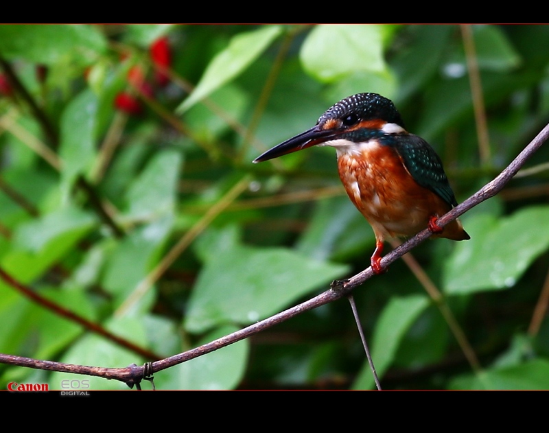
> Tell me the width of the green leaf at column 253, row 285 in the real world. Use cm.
Approximately 5.1 cm.
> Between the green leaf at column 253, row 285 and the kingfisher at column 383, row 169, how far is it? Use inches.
~9.3 in
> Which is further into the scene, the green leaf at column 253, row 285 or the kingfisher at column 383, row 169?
Looks like the green leaf.
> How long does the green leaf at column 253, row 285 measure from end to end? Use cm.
Around 10.9 cm long.
